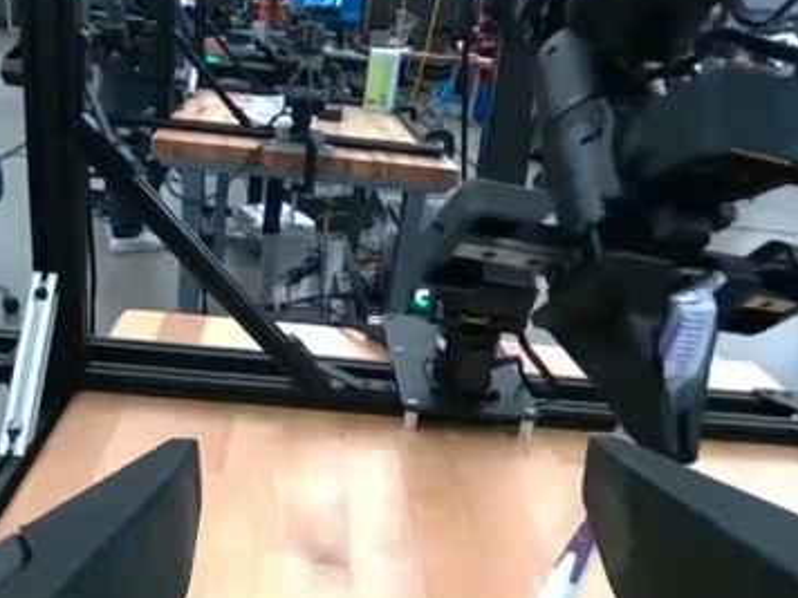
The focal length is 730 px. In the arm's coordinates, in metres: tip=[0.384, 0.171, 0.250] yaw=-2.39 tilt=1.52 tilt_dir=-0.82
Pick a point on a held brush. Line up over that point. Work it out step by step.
Held brush: at (689, 337)
Spot straight below the gripper: below the picture
Gap right in the picture ≈ 0.129 m
Gap up in the picture ≈ 0.163 m
Picture right, in the arm's axes = (cos(yaw), sin(yaw)) = (cos(-2.39), sin(-2.39)) = (-0.731, -0.683)
Picture up, in the arm's axes = (-sin(yaw), cos(yaw)) = (0.683, -0.731)
Move = gap right × picture right + gap up × picture up = 0.129 × (-0.731, -0.683) + 0.163 × (0.683, -0.731) = (0.017, -0.207) m
Goal = tip + move = (0.384, 0.171) + (0.017, -0.207) = (0.401, -0.036) m
Distance to move = √(0.017² + (-0.207)²) = 0.208 m
Lined up to begin with (within 0.02 m)? 0.208 ≥ 0.02, so no
